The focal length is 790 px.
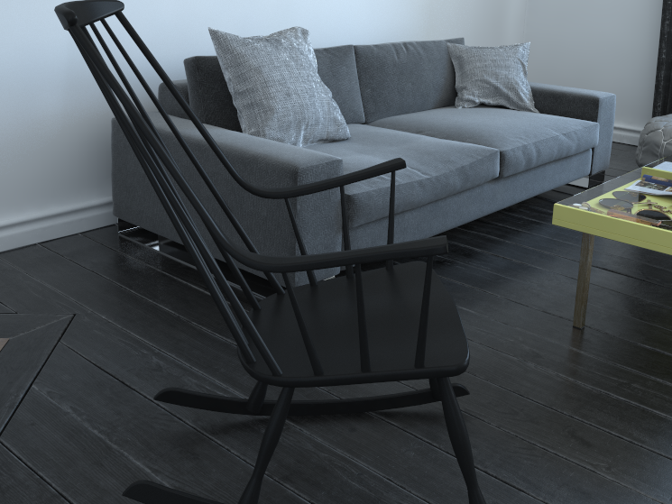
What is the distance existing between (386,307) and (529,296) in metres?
1.18

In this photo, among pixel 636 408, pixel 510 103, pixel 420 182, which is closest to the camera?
pixel 636 408

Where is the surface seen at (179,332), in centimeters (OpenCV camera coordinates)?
(-47, 24, 244)

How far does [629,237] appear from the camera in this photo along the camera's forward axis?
7.51 ft

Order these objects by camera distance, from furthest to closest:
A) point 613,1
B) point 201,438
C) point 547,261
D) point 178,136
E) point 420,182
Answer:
point 613,1 > point 547,261 > point 420,182 > point 201,438 > point 178,136

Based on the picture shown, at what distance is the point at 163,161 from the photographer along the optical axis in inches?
54.0

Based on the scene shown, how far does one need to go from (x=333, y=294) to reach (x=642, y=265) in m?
1.71

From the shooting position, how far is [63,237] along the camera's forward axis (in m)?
3.16

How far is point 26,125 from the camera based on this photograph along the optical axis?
2935mm

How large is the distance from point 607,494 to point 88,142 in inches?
90.0

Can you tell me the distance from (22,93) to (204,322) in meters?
1.16

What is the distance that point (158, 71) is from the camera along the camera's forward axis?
1.68m

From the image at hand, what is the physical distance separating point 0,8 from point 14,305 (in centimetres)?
105

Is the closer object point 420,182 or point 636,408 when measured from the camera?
point 636,408

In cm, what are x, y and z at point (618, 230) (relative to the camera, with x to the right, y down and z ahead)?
(82, -6, 230)

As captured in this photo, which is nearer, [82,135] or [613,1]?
[82,135]

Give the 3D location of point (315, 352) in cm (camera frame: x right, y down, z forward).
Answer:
(-4, 18, 150)

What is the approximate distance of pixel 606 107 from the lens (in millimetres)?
3989

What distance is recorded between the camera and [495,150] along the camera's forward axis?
3.23 metres

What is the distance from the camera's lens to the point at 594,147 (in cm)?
400

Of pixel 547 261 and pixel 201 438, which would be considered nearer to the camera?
pixel 201 438

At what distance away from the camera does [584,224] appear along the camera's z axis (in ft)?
7.78

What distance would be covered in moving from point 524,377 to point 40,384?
1291 millimetres
